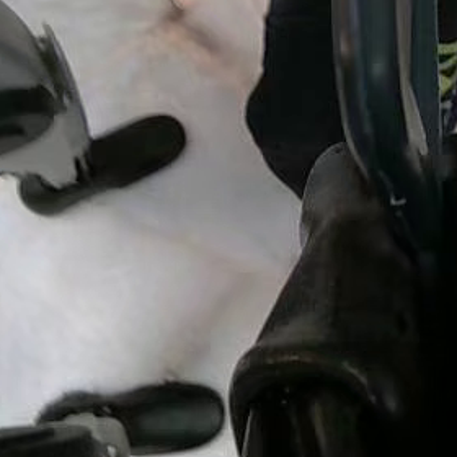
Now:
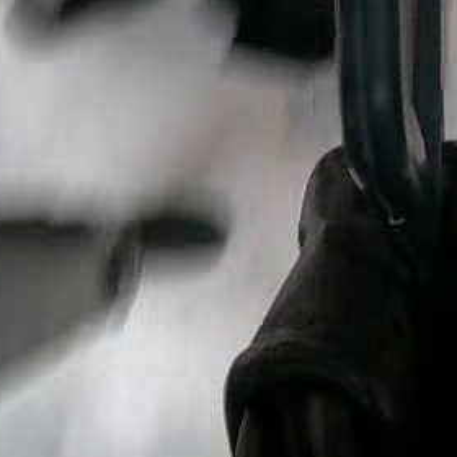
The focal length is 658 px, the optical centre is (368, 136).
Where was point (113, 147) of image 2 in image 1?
[110, 328]
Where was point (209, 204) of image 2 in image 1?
[206, 388]
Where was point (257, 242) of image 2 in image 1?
hidden
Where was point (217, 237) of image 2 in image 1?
[213, 424]
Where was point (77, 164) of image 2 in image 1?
[72, 346]
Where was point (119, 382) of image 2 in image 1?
out of view
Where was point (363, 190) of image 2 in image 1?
on the gripper
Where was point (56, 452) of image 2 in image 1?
out of view
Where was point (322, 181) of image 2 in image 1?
on the gripper
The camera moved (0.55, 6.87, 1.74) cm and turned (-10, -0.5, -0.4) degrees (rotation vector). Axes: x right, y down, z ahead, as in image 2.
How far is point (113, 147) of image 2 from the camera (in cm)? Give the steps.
Same point in image 1: (110, 328)
Lens distortion: small
With the camera's turn undone = (110, 328) rotated by (10, 0.5, 0.4) degrees = (124, 206)
Disparity in y = 206 − 147 = 59 px
Pixels from centre = 206 − 136 = 70 px
Depth = (focal length × move down − pixels from centre × move ahead) ÷ disparity = (658 × 6.87 − 70 × 1.74) ÷ 59 = (4520.46 − 121.8) ÷ 59 = 4398.66 ÷ 59 = 74.6 cm
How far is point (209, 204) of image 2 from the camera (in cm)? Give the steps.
Same point in image 1: (206, 388)
Lens distortion: small
With the camera's turn undone = (206, 388) rotated by (10, 0.5, 0.4) degrees = (219, 262)
Disparity in y = 262 − 204 = 58 px
Pixels from centre = 262 − 136 = 126 px
Depth = (focal length × move down − pixels from centre × move ahead) ÷ disparity = (658 × 6.87 − 126 × 1.74) ÷ 58 = (4520.46 − 219.24) ÷ 58 = 4301.22 ÷ 58 = 74.2 cm
